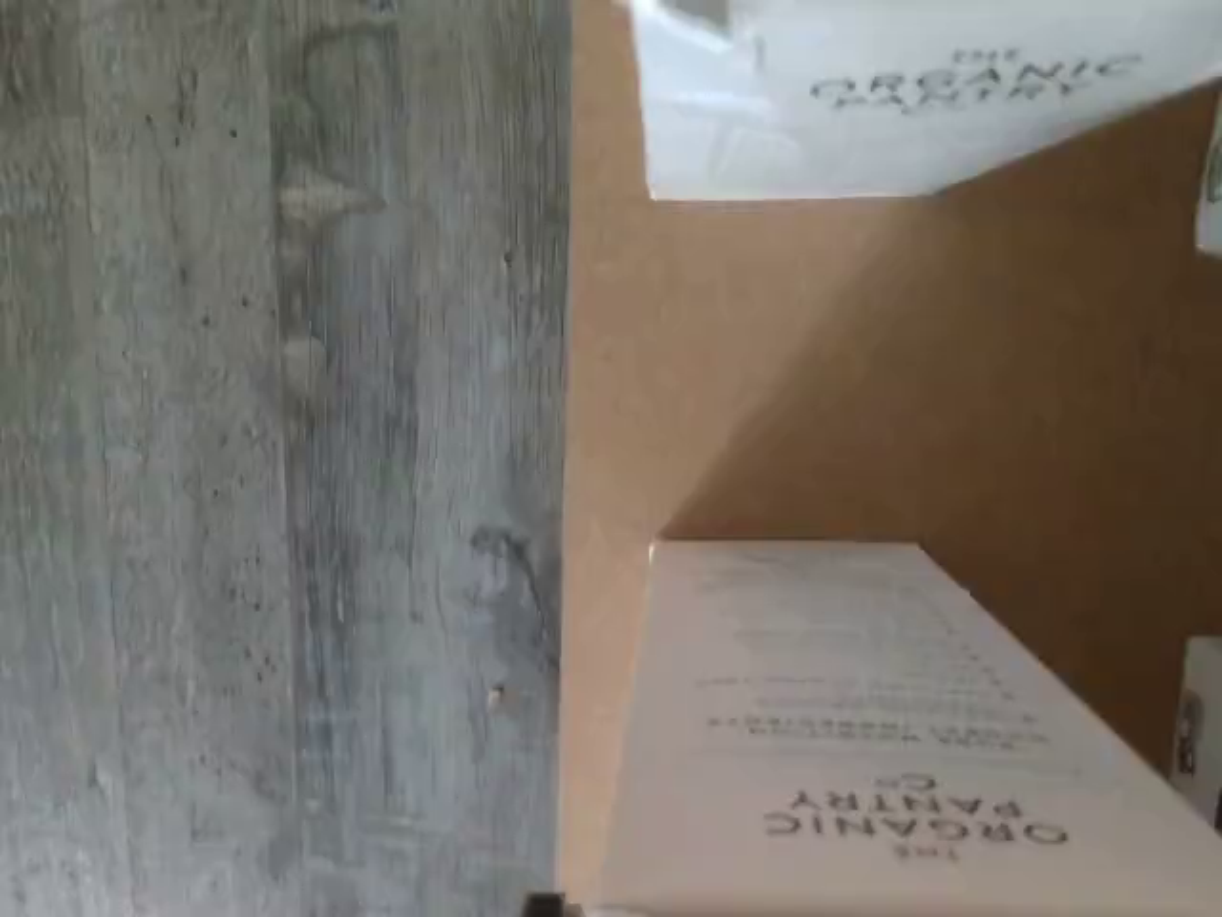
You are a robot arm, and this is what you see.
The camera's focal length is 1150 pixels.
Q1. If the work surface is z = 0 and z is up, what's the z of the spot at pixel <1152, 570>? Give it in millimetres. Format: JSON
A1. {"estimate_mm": 79}

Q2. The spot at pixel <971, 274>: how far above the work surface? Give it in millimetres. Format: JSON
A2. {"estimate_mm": 76}

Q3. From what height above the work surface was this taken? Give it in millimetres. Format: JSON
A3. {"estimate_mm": 350}

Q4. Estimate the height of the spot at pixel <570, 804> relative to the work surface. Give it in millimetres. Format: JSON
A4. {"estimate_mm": 72}

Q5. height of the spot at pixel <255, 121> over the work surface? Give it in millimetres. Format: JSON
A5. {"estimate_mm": 0}

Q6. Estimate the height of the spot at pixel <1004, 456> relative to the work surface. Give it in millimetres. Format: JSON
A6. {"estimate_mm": 77}

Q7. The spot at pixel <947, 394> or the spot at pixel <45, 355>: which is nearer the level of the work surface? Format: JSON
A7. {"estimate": "spot at pixel <45, 355>"}

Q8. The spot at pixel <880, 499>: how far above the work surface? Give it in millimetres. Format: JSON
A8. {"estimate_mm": 75}

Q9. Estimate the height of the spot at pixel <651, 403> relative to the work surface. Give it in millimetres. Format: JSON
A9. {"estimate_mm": 72}

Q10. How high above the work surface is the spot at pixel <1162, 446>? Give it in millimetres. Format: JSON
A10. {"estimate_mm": 78}

